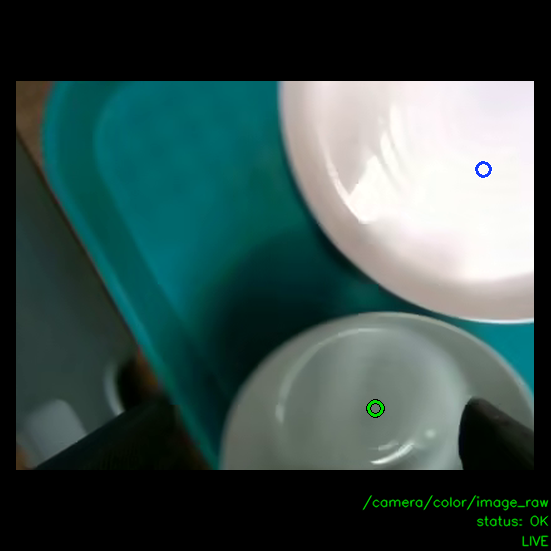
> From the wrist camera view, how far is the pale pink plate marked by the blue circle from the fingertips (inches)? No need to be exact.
roughly 6 inches
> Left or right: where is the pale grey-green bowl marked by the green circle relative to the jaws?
I'd say right.
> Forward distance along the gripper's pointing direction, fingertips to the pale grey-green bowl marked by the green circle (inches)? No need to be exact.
Estimated 3 inches.
